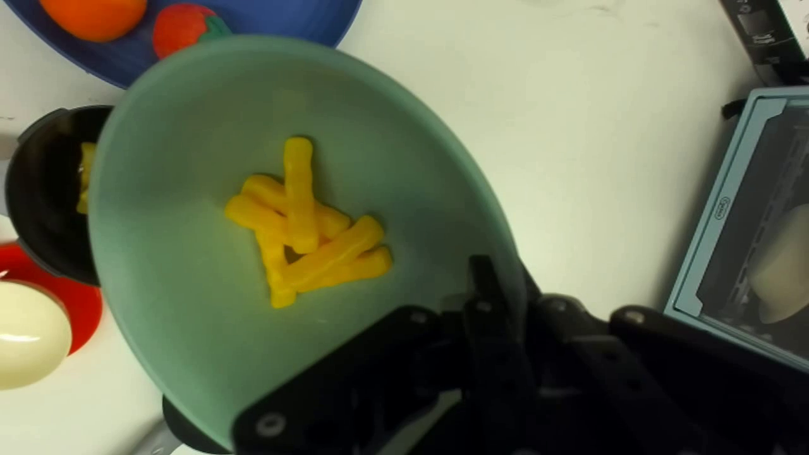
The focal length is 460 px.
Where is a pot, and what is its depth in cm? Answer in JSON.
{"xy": [42, 190], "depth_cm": 28.2}
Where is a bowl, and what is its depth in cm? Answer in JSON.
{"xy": [183, 253], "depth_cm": 20.5}
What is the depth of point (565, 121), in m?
0.480
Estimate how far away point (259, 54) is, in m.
0.138
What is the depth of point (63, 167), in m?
0.302
